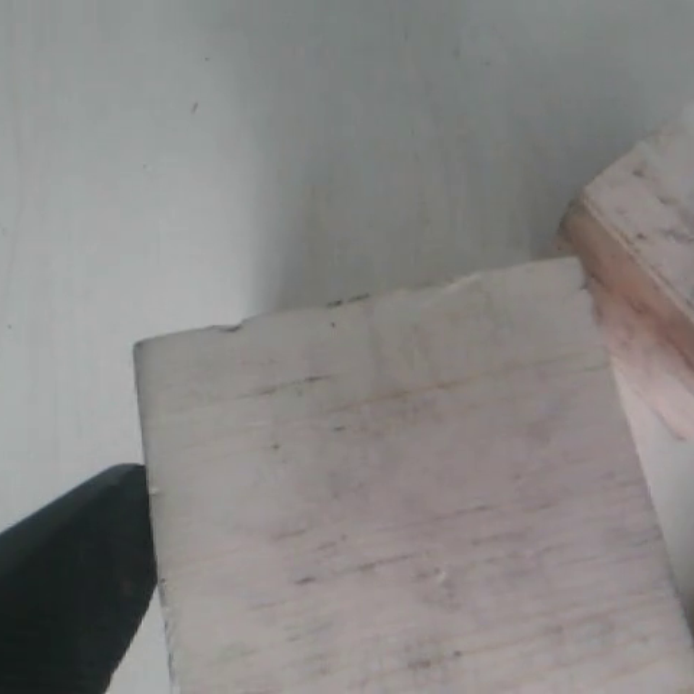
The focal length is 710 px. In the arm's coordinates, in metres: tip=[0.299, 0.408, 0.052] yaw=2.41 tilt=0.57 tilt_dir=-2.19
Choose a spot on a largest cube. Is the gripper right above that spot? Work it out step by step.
Largest cube: pixel (402, 493)
Spot straight below the gripper: (438, 508)
Error right in the image ≈ -0.005 m
Error up in the image ≈ 0.002 m
Image right, in the arm's axes = (cos(yaw), sin(yaw)) = (cos(2.41), sin(2.41)) = (-0.744, 0.668)
Image up, in the arm's axes = (-sin(yaw), cos(yaw)) = (-0.668, -0.744)
Move = error right × image right + error up × image up = -0.005 × (-0.744, 0.668) + 0.002 × (-0.668, -0.744) = (0.002, -0.005) m
Target = tip + move = (0.299, 0.408) + (0.002, -0.005) = (0.301, 0.403) m
Length of the move = √(0.002² + (-0.005)²) = 0.005 m
Lined up (within 0.02 m)? 0.005 < 0.02, so yes
